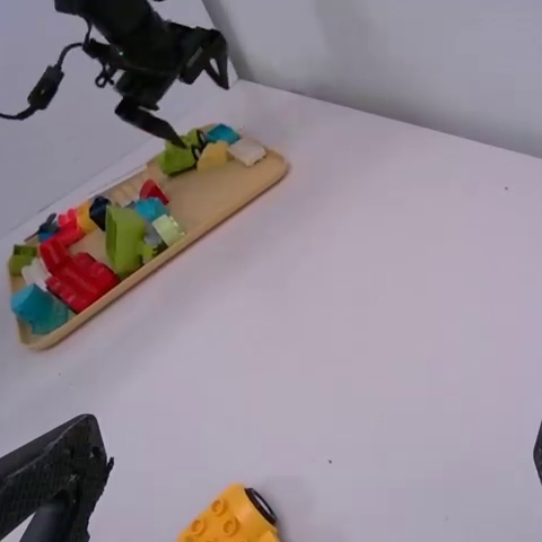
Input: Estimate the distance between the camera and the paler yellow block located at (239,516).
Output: 26.3 cm
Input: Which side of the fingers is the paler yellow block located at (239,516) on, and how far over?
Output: left 4.8 cm
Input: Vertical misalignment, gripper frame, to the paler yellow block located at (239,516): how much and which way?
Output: down 17.1 cm
